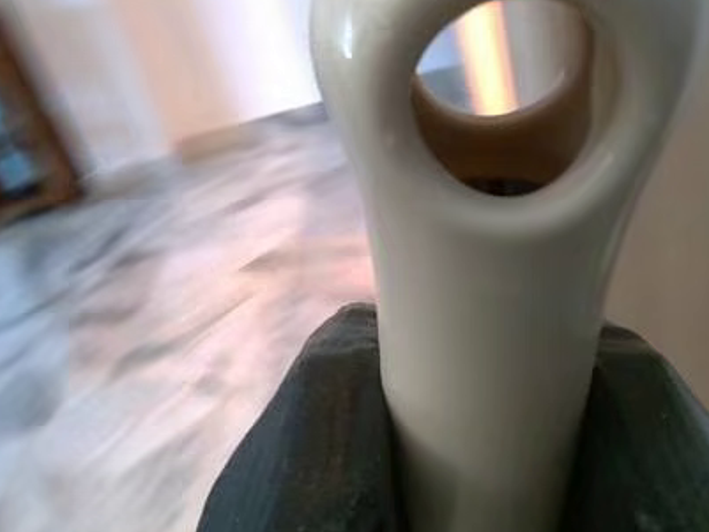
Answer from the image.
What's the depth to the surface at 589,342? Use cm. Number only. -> 6.3
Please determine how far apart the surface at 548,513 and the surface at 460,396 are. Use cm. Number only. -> 2.0
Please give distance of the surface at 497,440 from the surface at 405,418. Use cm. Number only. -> 0.9
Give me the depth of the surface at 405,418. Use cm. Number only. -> 6.6
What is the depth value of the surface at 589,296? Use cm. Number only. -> 6.0
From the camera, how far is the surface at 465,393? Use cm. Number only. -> 6.2
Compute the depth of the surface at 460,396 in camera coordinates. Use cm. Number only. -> 6.2
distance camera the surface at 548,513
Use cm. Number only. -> 7.2
